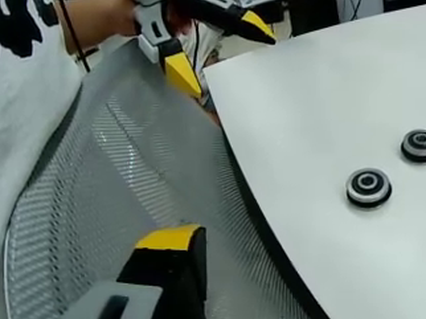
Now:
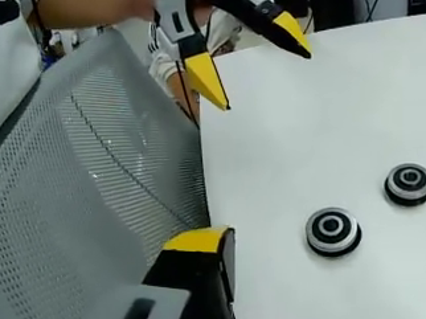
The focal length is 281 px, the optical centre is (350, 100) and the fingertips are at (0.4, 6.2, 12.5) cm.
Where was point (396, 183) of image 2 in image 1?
[410, 144]
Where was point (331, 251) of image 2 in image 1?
[369, 202]
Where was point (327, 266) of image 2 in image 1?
[366, 216]
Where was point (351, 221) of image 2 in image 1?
[383, 177]
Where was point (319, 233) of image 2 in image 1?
[358, 188]
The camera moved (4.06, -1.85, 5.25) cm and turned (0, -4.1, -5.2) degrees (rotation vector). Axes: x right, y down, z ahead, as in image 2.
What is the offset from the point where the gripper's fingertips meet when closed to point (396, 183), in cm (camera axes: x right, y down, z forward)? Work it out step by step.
In image 1: (410, 144)
Lens distortion: small
With the camera's turn undone = (410, 144) rotated by (0, 4.1, 5.2) degrees = (427, 151)
Parallax in y = 151 - 183 = -32 px
Pixels from centre = 151 - 100 = 51 px
Depth = (focal length · move down - pixels from centre · move ahead) / parallax = (281 · (-1.85) - 51 · 5.25) / (-32) = (-519.85 - 267.75) / (-32) = -787.6 / (-32) = 24.6 cm
Right of the camera ≈ 4.1 cm
Down from the camera ≈ 7.6 cm
From the fingertips = (right, down, depth) - fingertips = (4.1, 7.6, 24.6) - (0.4, 6.2, 12.5) = (3.7, 1.4, 12.1) cm
Is that point where the fingertips would close? no
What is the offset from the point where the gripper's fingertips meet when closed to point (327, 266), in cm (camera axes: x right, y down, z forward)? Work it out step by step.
In image 1: (366, 216)
Lens distortion: too large to triangulate
Depth by eye ≈ 19.0 cm
Right of the camera ≈ -1.8 cm
Down from the camera ≈ 12.9 cm
From the fingertips = (right, down, depth) - fingertips = (-1.8, 12.9, 19.0) - (0.4, 6.2, 12.5) = (-2.2, 6.7, 6.5) cm
Is that point where the fingertips would close? no
